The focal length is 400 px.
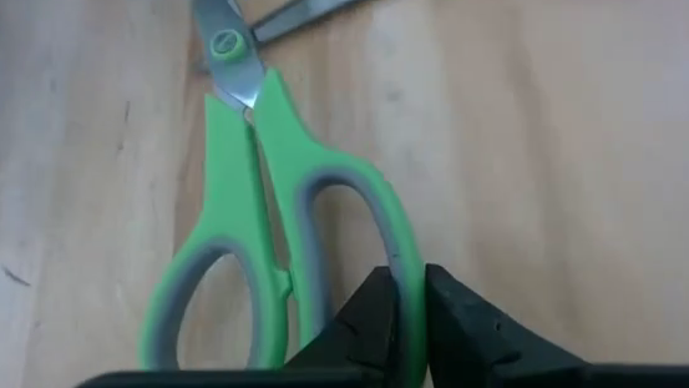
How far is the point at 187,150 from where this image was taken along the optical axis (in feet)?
0.498

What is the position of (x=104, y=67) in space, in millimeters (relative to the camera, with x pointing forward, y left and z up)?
(172, 98, 51)

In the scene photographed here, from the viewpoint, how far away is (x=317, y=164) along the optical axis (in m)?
0.123

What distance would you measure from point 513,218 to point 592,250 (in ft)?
0.081

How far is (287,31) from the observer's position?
0.160 meters

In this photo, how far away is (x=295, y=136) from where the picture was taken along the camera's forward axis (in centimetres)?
12.6

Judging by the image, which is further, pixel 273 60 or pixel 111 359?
pixel 273 60

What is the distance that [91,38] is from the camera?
17.9 centimetres

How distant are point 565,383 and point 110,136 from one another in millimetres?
170

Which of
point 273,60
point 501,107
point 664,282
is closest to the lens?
point 664,282

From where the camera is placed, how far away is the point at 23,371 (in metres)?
0.132

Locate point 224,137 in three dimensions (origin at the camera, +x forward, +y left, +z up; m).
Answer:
(0.131, 0.038, 0.018)

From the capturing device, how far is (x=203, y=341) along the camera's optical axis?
0.417 feet

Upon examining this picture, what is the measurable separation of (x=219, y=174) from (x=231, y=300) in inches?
1.58

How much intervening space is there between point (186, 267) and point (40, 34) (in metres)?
0.138

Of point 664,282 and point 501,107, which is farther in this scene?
point 501,107

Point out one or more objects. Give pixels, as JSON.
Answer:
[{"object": "green scissors", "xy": [282, 231]}]

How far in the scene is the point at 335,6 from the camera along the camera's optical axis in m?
0.159
